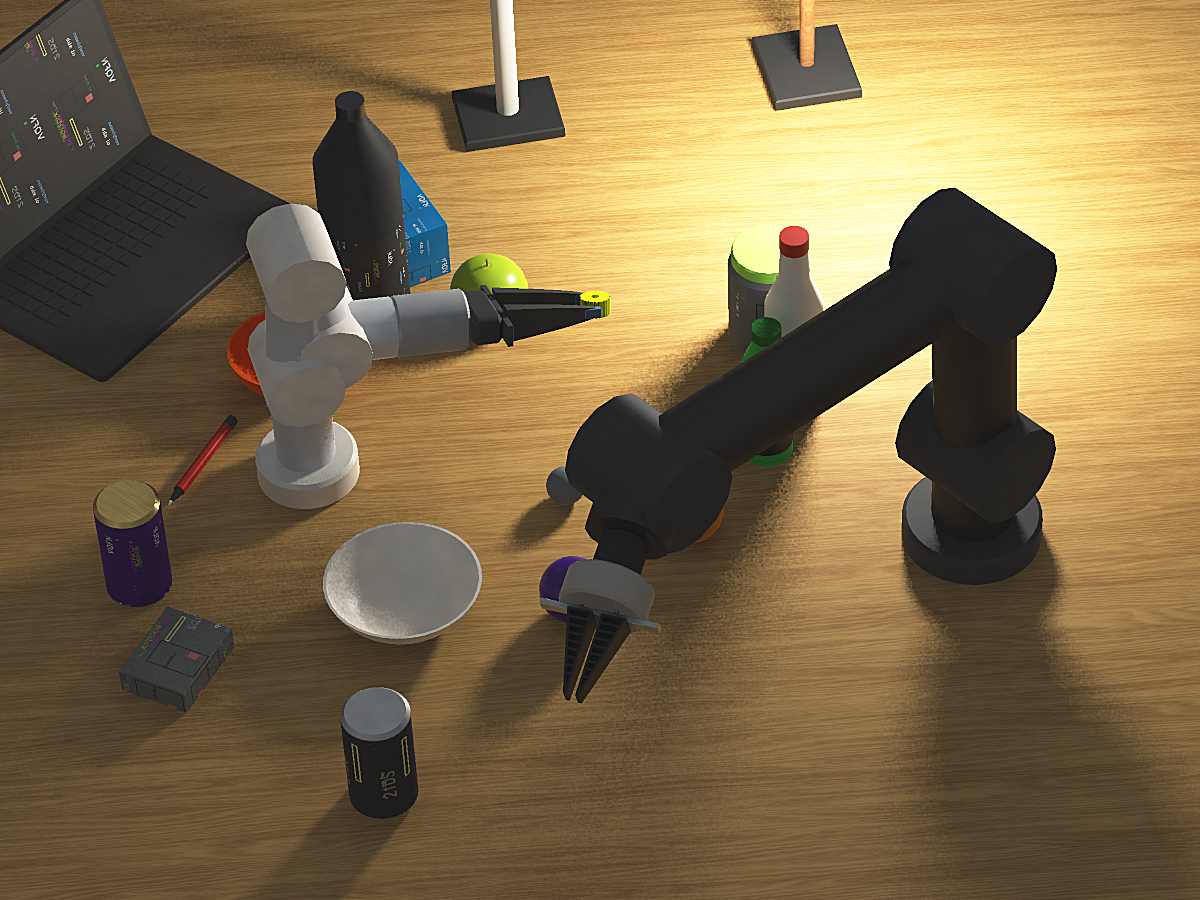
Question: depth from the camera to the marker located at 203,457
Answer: That's 13.9 feet.

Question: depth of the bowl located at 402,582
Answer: That's 13.5 feet.

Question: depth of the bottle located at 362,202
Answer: That's 13.8 feet.

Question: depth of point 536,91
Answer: That's 15.2 feet.

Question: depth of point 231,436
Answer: That's 14.1 feet.

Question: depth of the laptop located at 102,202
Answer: That's 14.9 feet.

